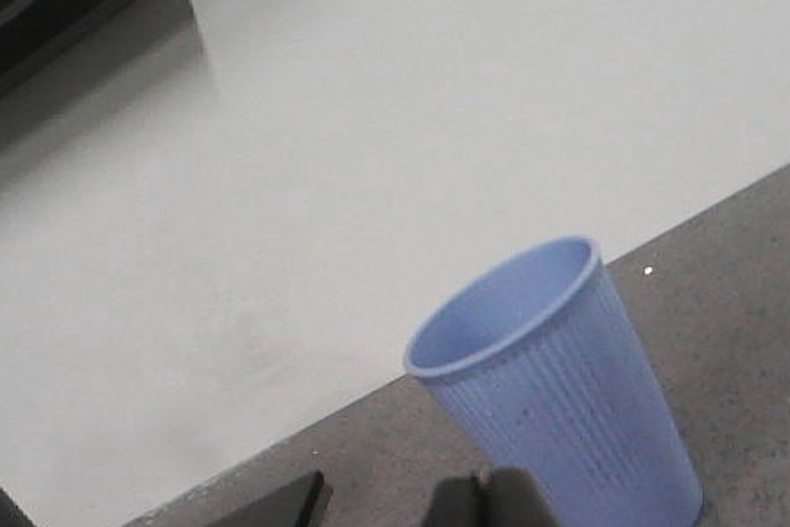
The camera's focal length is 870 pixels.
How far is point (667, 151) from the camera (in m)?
0.563
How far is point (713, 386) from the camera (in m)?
0.395
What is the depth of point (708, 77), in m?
0.542
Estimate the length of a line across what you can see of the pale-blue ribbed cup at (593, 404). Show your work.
True size ~ 12.2 cm
Endpoints: (477, 281), (697, 516)
Size in the image = sqrt((697 - 477)**2 + (516 - 281)**2) = 322 px
